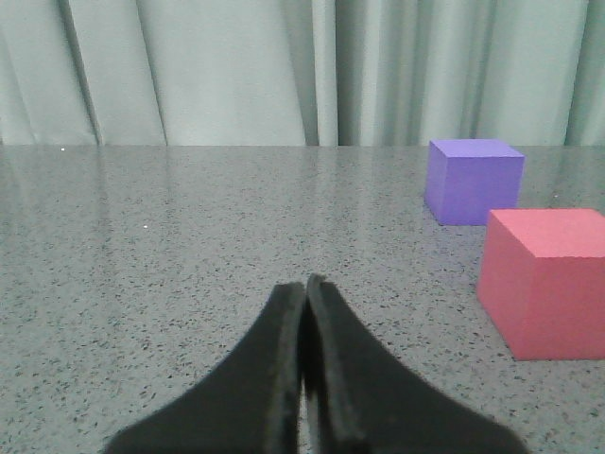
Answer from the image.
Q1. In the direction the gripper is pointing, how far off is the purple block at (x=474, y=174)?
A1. Something like 10.3 in.

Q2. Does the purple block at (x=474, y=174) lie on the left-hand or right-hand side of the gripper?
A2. The purple block at (x=474, y=174)? right.

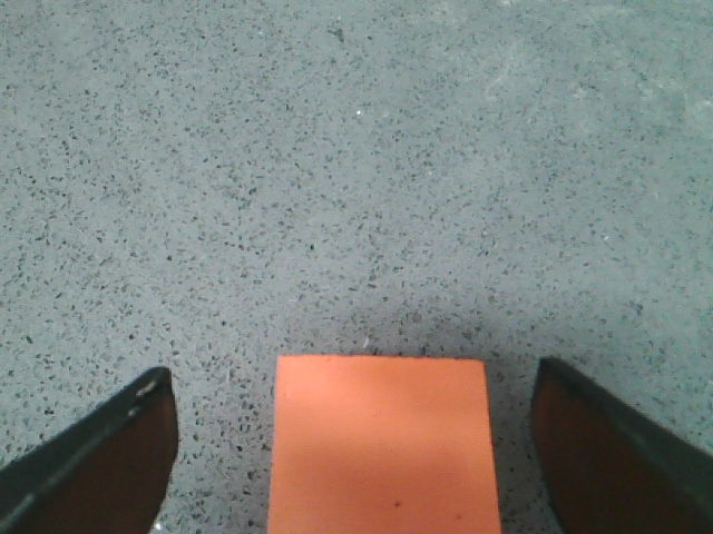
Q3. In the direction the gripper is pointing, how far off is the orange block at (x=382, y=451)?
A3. Something like 0.8 in.

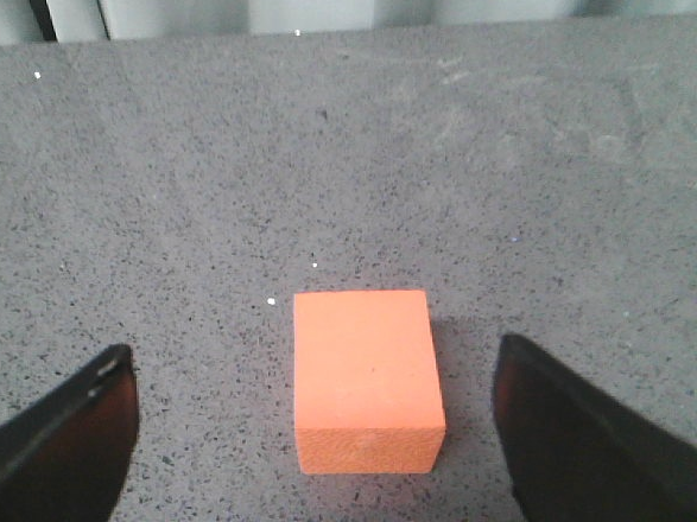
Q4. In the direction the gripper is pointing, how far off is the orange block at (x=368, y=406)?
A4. Something like 3.8 in.

